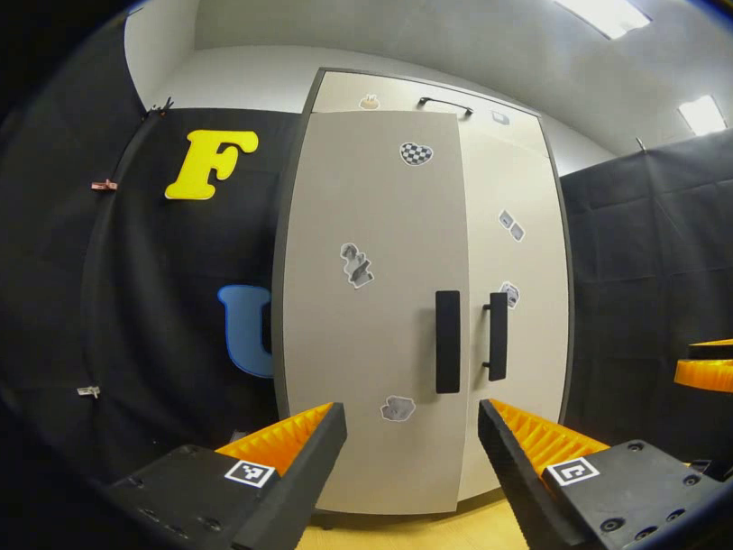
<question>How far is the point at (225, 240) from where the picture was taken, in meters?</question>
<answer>0.767</answer>
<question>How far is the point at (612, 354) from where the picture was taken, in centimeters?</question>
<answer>91.1</answer>
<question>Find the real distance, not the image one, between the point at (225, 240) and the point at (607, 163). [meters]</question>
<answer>1.776</answer>
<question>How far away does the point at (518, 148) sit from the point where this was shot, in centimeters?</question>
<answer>56.9</answer>
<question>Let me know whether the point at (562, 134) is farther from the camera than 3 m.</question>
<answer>nope</answer>
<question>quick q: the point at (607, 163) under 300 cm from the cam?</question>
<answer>yep</answer>
